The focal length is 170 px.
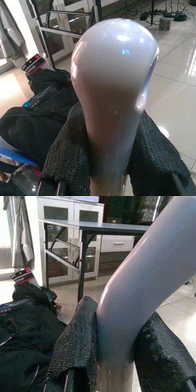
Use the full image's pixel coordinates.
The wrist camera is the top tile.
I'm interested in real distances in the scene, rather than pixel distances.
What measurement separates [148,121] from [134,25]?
40 millimetres

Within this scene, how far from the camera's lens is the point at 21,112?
61.8 centimetres

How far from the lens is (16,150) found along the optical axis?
583 millimetres

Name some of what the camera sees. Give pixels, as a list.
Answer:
- broom handle [113,89]

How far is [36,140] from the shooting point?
1.748 feet

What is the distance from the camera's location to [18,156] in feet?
1.725

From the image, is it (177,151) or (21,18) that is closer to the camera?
(177,151)

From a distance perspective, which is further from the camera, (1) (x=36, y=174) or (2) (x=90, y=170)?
(1) (x=36, y=174)

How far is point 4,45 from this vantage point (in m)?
1.447

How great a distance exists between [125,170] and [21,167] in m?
0.597

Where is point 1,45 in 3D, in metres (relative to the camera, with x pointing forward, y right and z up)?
(1.447, -0.862, 0.472)

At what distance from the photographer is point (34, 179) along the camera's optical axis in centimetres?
50.9

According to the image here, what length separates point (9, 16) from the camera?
4.462 ft

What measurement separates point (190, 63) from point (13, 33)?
148.6 centimetres

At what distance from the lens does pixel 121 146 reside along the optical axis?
2.33 inches

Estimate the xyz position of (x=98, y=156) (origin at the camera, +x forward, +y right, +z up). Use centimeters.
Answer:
(6.2, 0.0, -2.2)

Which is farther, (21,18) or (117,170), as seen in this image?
(21,18)

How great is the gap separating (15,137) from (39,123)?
9.0 centimetres
